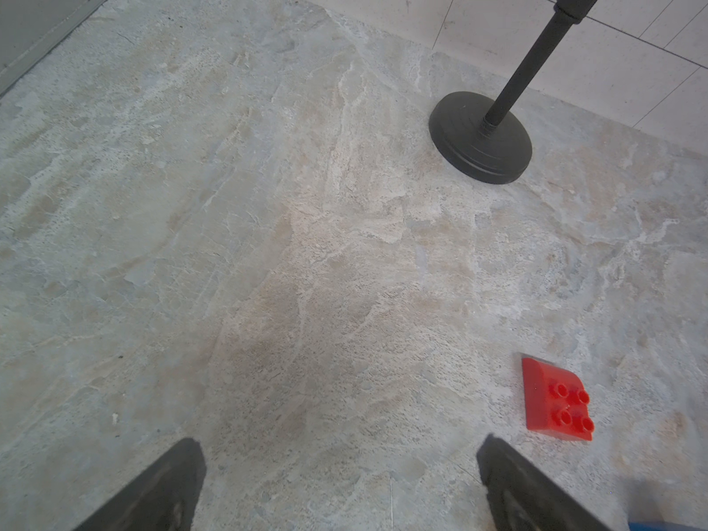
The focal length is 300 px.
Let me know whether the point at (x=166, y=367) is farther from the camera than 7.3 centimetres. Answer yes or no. Yes
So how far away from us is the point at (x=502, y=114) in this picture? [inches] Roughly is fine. 12 inches
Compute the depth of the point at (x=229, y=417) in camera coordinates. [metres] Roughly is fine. 0.15 metres
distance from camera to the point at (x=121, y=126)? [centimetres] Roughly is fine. 22 centimetres
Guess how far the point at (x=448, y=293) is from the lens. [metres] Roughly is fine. 0.23 metres
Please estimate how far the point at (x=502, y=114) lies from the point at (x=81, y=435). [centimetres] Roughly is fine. 38 centimetres
